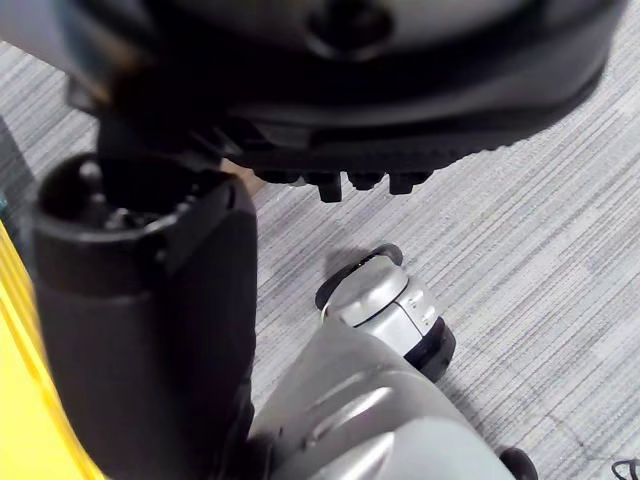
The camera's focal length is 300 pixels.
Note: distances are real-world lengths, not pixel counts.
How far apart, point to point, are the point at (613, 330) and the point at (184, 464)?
approximately 76.9 centimetres
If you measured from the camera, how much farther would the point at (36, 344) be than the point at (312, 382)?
approximately 27.9 centimetres
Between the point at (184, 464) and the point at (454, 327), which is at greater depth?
the point at (454, 327)
